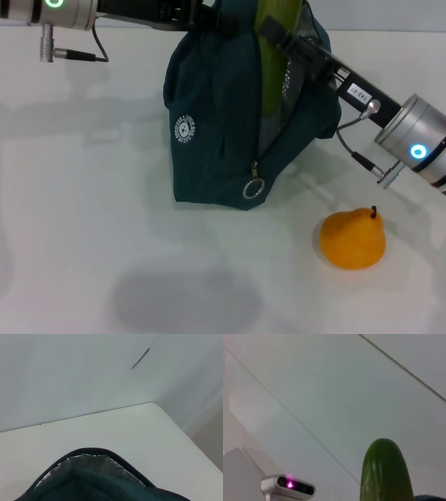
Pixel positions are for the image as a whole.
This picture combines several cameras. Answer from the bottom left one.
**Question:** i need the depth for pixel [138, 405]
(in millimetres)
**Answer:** That's 803 mm.

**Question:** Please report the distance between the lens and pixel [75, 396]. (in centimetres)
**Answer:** The camera is 56.5 cm from pixel [75, 396].

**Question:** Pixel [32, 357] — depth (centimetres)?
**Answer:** Maybe 41.2 cm.

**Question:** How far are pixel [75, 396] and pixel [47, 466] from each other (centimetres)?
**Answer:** I'd say 11.2 cm.

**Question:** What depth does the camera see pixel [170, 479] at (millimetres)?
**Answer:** I'd say 677 mm.

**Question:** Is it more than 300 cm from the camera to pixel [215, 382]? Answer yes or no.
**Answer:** No

